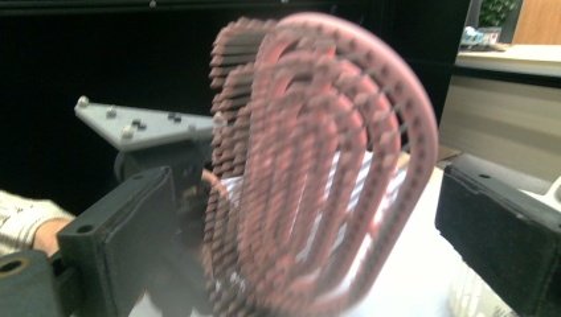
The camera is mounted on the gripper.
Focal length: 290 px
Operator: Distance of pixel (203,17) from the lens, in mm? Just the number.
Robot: 1142
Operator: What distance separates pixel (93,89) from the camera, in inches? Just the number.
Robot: 41.9
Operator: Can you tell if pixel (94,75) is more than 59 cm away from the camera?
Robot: yes
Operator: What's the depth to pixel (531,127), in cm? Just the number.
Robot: 122.6
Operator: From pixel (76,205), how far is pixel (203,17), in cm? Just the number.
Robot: 91.4
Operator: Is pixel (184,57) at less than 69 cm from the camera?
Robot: no
